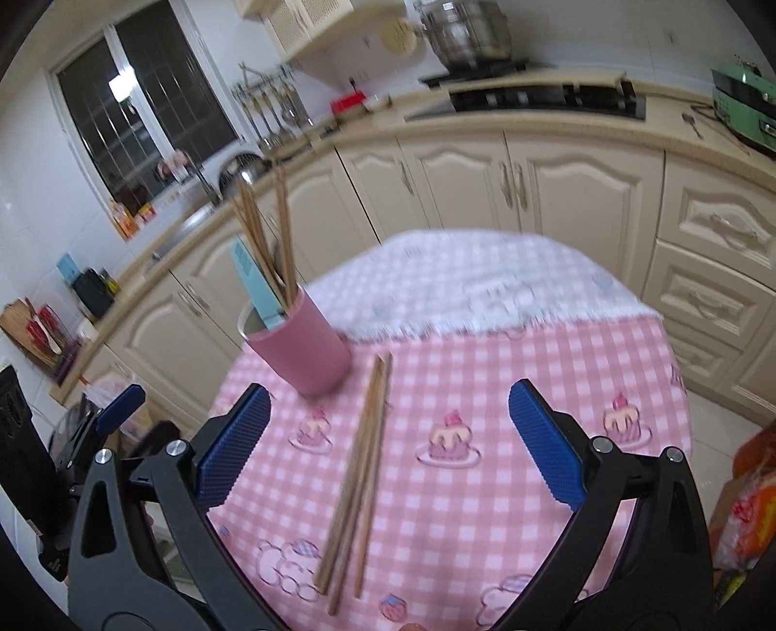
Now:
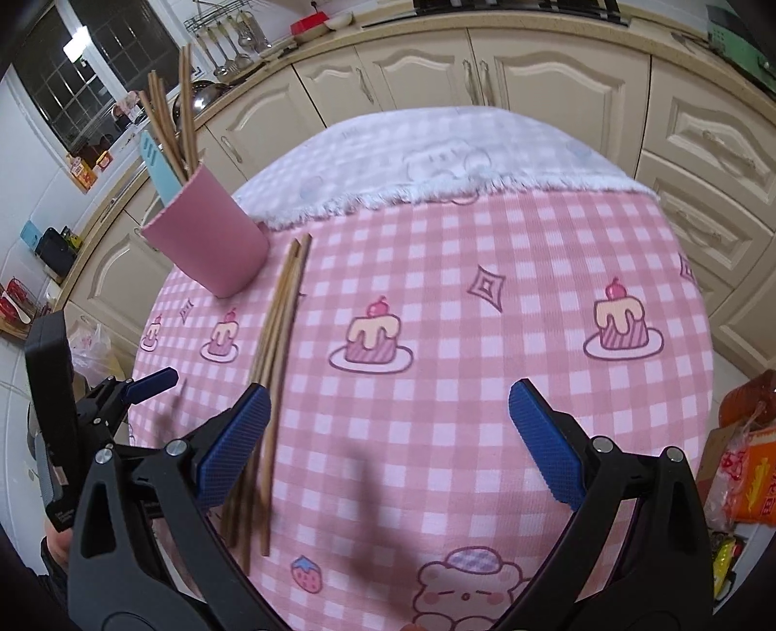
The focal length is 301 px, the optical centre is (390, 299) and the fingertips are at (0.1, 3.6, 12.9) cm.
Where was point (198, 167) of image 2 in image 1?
[300, 294]
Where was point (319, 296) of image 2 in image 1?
[404, 407]
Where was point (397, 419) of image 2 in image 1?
[469, 497]
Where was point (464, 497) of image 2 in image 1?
[514, 544]
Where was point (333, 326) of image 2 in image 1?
[418, 431]
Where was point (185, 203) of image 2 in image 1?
[293, 328]
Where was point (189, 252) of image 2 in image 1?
[290, 364]
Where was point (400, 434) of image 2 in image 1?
[471, 507]
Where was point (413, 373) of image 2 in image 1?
[480, 466]
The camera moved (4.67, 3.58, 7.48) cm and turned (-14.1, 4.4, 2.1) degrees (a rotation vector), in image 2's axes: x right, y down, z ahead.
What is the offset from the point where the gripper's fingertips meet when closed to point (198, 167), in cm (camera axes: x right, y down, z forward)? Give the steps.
Same point in image 1: (300, 294)
Lens distortion: too large to triangulate
Estimated depth ≈ 19.0 cm
Right of the camera ≈ -15.6 cm
Down from the camera ≈ -10.7 cm
Offset = (right, down, depth) - fingertips = (-15.6, -10.7, 19.0) - (0.1, 3.6, 12.9) = (-15.7, -14.3, 6.1) cm
If I closed now, would that point be between the fingertips? no
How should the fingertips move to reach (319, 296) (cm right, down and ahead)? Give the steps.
Same point in image 1: (404, 407)
Lens distortion: small
Corrected for the turn = (404, 407) rotated by (14.1, -4.4, -2.1) degrees = (383, 329)
Parallax in x = 383 - 319 = 64 px
Pixels from centre = 383 - 390 = -7 px
Depth = (focal length · move right - pixels from centre · move ahead) / parallax = (301 · 4.67 - (-7) · 7.48) / 64 = (1405.67 - (-52.36)) / 64 = 1458.03 / 64 = 22.8 cm
Right of the camera = (x - centre x) · depth / focal length = (319 - 390) · 22.8 / 301 = -5.4 cm
Down from the camera = (y - centre y) · depth / focal length = (296 - 299) · 22.8 / 301 = -0.2 cm
Offset = (right, down, depth) - fingertips = (-5.4, -0.2, 22.8) - (0.1, 3.6, 12.9) = (-5.5, -3.8, 9.9) cm
If I closed now, would that point be between the fingertips? no
